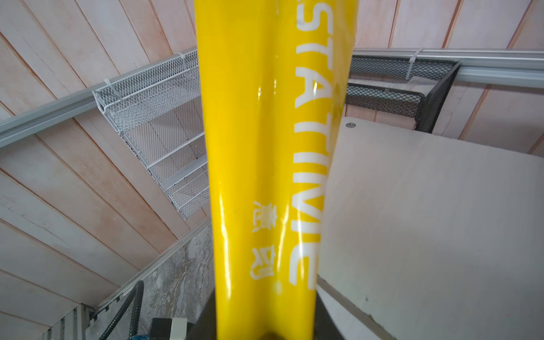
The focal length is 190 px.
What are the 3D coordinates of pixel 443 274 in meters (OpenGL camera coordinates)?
(0.112, -0.061, -0.116)

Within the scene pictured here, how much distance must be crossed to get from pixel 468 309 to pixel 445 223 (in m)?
0.05

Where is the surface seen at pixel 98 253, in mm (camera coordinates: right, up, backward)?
(-422, -209, -495)

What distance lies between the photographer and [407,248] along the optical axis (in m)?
0.13

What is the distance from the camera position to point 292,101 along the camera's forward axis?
2.41 inches

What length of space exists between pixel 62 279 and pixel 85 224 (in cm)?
14.9

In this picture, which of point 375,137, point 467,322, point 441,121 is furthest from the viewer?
point 441,121

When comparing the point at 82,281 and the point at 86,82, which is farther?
the point at 82,281

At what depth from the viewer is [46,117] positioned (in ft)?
1.12

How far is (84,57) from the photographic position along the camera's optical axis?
0.35m

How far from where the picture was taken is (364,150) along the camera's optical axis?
0.677 feet

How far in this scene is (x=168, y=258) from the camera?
0.58 metres

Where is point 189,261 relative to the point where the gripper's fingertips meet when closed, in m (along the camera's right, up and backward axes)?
(-0.208, -0.204, -0.457)

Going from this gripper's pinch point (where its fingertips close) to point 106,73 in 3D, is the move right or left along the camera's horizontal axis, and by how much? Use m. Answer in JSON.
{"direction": "left", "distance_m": 0.311}

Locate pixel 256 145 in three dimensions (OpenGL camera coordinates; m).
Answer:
(-0.002, 0.007, -0.062)

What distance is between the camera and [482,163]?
163mm

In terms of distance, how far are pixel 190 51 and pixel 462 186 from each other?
518 mm

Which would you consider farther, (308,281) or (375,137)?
(375,137)

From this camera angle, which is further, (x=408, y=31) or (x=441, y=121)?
(x=441, y=121)

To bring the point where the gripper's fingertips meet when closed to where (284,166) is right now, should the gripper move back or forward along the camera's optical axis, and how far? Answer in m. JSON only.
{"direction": "back", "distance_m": 0.032}

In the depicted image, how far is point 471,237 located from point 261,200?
0.16 metres

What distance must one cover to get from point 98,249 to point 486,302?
0.68m

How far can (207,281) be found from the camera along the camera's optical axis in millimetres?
500

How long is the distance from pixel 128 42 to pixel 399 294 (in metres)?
0.54

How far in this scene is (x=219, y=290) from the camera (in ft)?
0.21

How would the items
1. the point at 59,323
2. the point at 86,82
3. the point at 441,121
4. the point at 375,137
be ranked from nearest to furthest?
the point at 375,137 < the point at 441,121 < the point at 86,82 < the point at 59,323

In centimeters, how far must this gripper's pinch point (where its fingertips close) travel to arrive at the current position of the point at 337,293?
6.1
